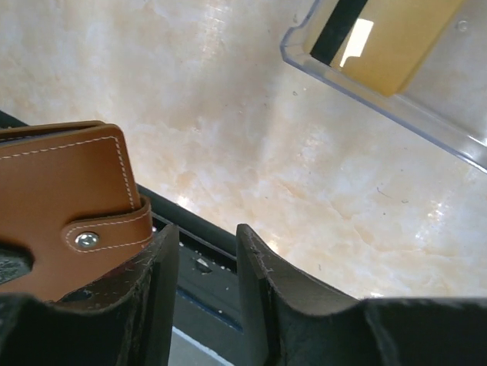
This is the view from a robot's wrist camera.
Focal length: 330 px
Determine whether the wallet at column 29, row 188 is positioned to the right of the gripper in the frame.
No
